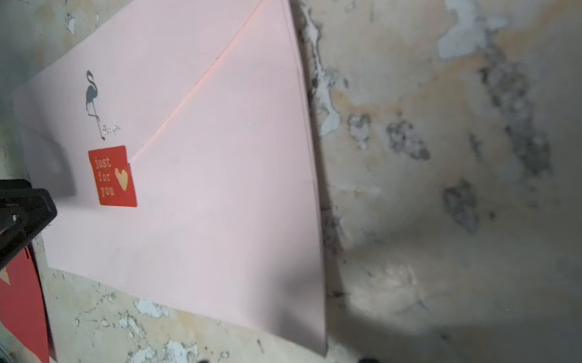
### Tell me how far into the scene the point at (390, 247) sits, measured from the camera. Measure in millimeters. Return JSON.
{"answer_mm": 86}

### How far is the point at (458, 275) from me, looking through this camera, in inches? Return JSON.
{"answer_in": 3.1}

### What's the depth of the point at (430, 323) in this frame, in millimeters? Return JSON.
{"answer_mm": 84}

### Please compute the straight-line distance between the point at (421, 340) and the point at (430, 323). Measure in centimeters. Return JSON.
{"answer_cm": 0.5}

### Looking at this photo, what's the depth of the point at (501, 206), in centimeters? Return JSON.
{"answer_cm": 7.2}

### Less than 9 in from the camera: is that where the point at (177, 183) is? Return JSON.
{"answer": true}

